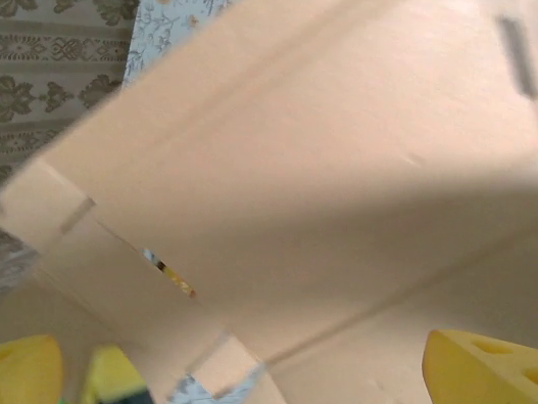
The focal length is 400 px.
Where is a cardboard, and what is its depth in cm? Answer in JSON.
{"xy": [336, 151], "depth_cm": 25.9}
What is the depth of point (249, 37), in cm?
20.9
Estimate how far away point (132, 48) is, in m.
0.57
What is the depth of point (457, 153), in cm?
27.4
